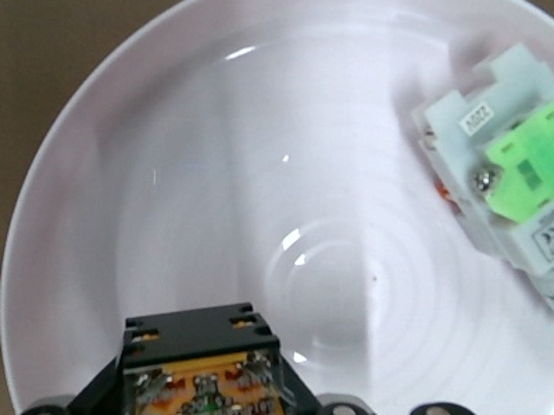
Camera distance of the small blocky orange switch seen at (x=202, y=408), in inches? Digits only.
4.0
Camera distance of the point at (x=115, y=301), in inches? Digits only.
5.8
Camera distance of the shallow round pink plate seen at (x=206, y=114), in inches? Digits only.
5.6
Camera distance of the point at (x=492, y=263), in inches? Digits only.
6.3
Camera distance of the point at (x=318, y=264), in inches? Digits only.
6.0
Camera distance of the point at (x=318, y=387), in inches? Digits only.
6.2
